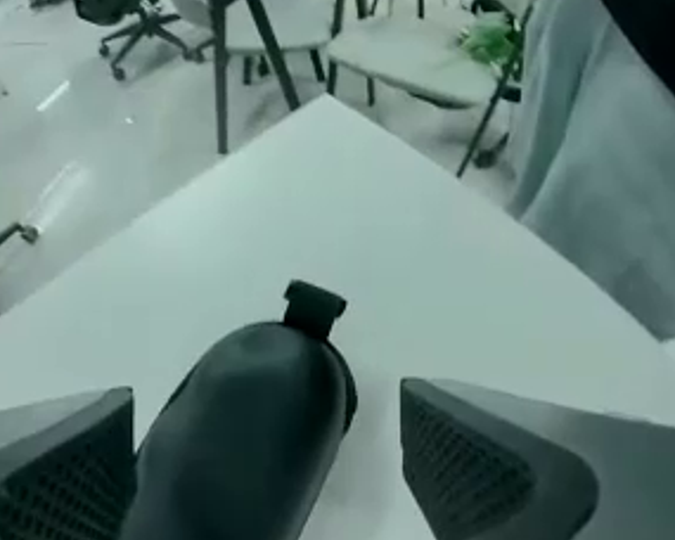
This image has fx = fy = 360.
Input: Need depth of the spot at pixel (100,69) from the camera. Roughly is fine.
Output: About 1.50 metres.
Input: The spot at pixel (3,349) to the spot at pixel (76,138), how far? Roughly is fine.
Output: About 1.58 metres.
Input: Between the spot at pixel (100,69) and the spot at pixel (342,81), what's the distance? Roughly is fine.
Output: About 1.35 metres.
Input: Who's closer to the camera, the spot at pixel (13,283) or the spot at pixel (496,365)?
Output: The spot at pixel (496,365).
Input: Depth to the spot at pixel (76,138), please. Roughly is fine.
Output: About 1.27 metres.
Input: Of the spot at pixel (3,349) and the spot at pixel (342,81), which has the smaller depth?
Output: The spot at pixel (3,349).
